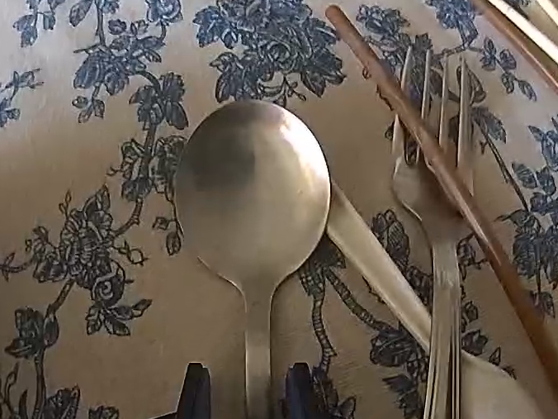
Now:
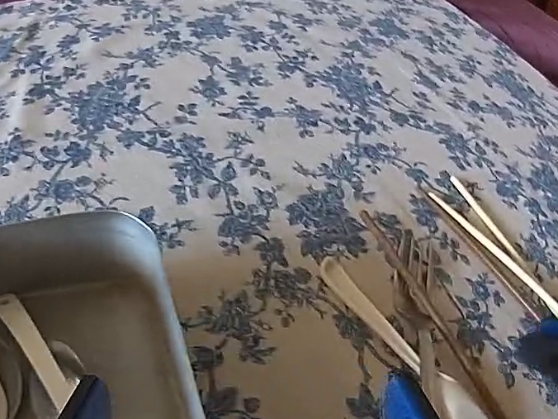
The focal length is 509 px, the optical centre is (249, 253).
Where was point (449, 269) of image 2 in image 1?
[499, 109]
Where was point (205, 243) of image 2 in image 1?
[50, 106]
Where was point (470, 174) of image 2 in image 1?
out of view
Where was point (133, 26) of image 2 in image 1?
out of view
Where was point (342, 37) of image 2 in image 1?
out of view
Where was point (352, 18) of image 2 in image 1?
out of view
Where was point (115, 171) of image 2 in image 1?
out of view
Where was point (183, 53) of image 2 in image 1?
out of view
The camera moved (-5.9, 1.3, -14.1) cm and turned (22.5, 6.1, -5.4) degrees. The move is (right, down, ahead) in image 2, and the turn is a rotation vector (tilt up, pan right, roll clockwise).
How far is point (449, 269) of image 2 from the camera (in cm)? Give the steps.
Same point in image 1: (499, 109)
Lens distortion: too large to triangulate
Depth by eye ≈ 31.2 cm
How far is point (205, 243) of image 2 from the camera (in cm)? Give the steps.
Same point in image 1: (50, 106)
Lens distortion: too large to triangulate
Depth by eye ≈ 30.6 cm
